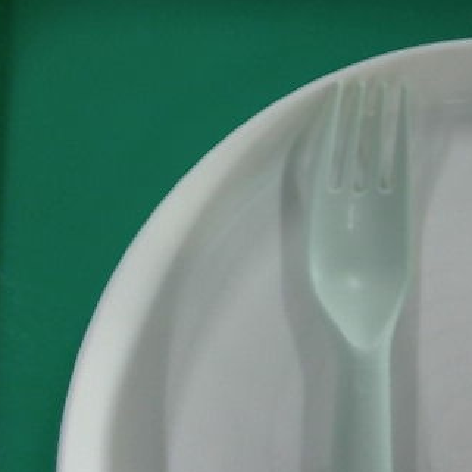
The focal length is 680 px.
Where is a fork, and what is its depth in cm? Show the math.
Position in the image: (359, 208)
Edge pixels: (317, 306), (401, 303)
Apparent size = √((401 − 317)² + (306 − 303)²) = 84 px
Actual size ≈ 1.9 cm
Distance = focal length × actual size / apparent size = 680 × 1.9 / 84 = 15.4 cm
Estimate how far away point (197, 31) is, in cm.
16.7
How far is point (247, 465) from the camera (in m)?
0.153
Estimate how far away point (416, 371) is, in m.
0.155
